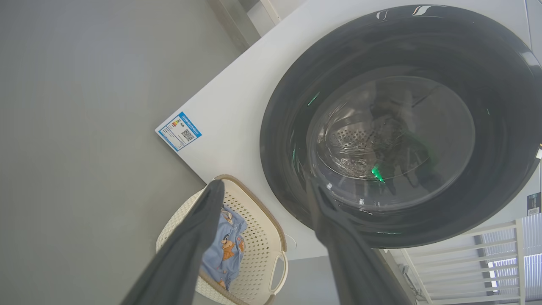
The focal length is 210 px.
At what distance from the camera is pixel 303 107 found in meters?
0.358

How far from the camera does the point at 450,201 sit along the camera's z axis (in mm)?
405

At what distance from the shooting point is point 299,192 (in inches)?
17.90

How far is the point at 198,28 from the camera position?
821 mm

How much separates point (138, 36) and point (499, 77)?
2.543 ft

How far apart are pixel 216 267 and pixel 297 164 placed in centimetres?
28.1

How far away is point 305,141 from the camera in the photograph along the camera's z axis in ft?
1.363

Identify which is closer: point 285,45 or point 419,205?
point 285,45

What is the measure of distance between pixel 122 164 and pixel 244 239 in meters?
0.355

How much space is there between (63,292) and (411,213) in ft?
2.071

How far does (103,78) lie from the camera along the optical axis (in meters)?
0.456

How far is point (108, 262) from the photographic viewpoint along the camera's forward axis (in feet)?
1.141

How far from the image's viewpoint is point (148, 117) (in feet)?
1.685

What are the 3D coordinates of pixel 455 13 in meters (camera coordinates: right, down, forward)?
(0.231, -0.165, 0.244)

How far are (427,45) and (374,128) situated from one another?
0.585ft

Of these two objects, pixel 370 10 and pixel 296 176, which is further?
pixel 296 176

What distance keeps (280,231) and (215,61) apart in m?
0.677

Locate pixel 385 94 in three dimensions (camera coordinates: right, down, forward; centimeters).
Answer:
(20.9, -9.5, 37.5)

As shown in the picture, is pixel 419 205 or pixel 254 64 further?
pixel 419 205

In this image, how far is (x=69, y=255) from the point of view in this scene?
0.310 meters

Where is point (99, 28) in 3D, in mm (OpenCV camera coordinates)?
(-406, -286, 485)

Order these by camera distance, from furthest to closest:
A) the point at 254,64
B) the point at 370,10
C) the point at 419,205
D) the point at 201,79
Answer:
the point at 201,79 → the point at 419,205 → the point at 254,64 → the point at 370,10

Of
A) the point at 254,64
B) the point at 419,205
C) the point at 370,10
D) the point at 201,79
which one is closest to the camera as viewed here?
the point at 370,10
